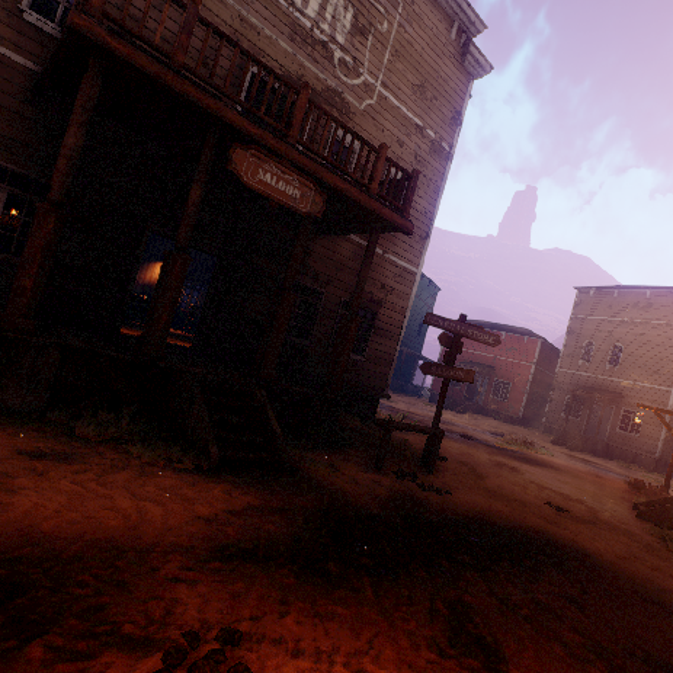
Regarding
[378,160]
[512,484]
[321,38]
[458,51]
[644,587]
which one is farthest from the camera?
[458,51]

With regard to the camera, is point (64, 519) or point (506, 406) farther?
point (506, 406)

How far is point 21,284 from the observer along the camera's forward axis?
6.31m

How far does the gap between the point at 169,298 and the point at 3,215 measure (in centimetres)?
1484

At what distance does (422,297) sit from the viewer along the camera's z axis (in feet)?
143

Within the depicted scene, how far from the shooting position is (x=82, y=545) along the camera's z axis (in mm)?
3505

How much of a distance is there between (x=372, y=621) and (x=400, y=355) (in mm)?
39496

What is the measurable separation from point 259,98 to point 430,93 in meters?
5.08

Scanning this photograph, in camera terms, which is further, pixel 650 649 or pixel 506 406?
pixel 506 406

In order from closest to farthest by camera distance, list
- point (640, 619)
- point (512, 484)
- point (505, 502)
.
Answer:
point (640, 619)
point (505, 502)
point (512, 484)

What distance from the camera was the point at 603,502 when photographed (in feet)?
36.7

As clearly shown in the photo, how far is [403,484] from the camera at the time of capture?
768cm

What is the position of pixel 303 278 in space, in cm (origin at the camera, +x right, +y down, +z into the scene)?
(-78, -146, 1207)

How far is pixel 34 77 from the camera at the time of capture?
8.42m

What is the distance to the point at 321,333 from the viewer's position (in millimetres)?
12672

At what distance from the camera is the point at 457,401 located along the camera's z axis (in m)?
34.5

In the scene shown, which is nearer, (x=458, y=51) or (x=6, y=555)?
(x=6, y=555)

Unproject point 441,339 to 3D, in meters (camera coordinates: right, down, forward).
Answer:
(2.18, 0.07, 9.32)

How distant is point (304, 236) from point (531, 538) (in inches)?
248

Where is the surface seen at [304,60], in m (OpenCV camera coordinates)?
(-0.67, -6.45, 11.25)

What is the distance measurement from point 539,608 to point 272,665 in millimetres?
2843

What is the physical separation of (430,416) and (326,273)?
13.5 meters

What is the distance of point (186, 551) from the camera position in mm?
3783
